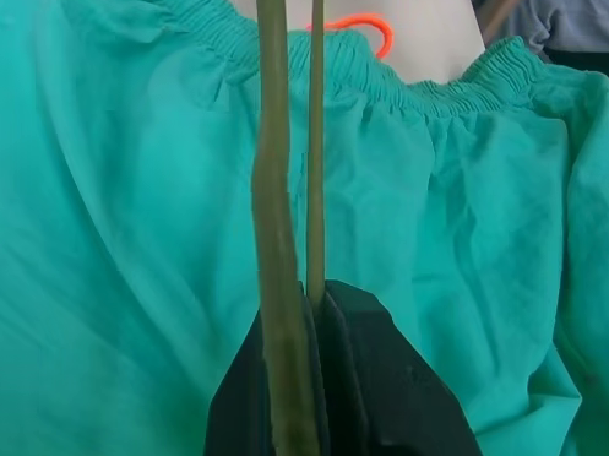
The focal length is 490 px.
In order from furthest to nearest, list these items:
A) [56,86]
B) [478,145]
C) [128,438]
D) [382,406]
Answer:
[478,145] → [56,86] → [128,438] → [382,406]

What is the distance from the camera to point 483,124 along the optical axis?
23.3 cm

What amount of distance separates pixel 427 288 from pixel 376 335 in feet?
0.39

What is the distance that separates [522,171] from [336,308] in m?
0.17

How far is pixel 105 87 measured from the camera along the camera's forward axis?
187mm

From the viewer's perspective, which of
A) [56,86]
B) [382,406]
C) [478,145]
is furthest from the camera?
[478,145]

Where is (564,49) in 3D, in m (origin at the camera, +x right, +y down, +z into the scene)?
(0.510, -0.351, 0.993)

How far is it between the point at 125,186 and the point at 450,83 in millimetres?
172

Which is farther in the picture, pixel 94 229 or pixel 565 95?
pixel 565 95

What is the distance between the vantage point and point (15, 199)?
0.15m

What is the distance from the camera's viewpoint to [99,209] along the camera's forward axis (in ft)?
0.52

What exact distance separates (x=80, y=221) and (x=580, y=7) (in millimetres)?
1058

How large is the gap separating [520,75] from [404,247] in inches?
4.98

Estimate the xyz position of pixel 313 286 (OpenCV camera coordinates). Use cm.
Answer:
(0.2, 1.1, 8.8)

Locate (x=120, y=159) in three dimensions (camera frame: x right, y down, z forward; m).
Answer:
(-0.066, -0.024, 0.171)

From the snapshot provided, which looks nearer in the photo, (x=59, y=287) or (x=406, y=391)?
(x=406, y=391)

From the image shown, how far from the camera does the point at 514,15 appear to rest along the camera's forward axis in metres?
0.95

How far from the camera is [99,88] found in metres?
0.19

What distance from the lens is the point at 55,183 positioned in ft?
0.52

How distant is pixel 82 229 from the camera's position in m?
0.15

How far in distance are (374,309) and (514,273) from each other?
13.3cm

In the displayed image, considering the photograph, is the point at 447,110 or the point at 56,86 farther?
the point at 447,110

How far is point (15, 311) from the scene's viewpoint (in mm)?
138
